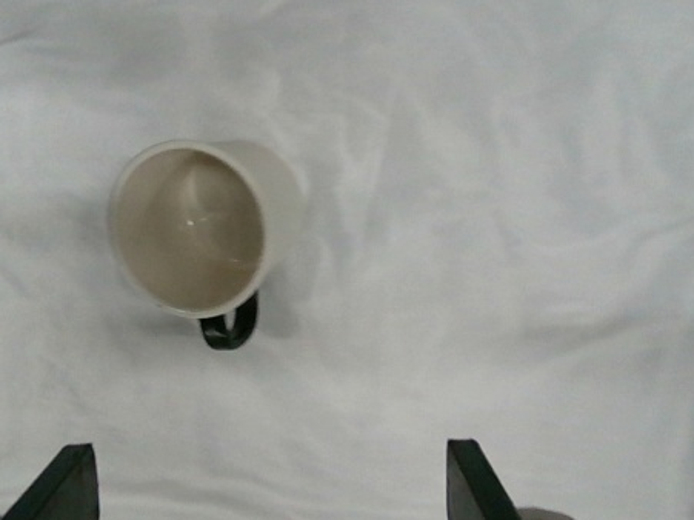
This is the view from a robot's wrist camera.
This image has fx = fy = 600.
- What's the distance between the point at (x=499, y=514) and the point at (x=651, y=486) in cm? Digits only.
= 33
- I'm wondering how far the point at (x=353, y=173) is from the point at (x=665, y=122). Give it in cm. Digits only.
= 19
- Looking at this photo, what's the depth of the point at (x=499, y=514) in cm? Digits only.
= 12
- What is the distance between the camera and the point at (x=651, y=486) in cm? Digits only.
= 39
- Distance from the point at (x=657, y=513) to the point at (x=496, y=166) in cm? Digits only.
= 24
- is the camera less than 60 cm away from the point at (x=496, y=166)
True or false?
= true
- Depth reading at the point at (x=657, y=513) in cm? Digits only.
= 39
